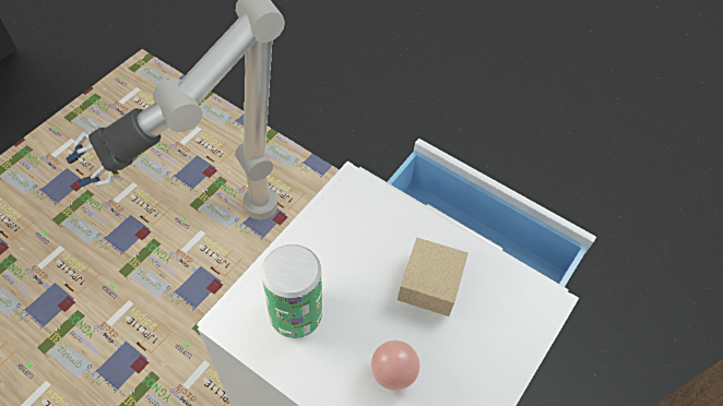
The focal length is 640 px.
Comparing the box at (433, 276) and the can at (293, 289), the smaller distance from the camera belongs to the can.
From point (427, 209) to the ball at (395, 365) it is 268 millimeters.
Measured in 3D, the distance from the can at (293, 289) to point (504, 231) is 558 millimeters.
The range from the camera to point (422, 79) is 2738 millimeters.
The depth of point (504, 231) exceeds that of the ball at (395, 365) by 425 millimeters.
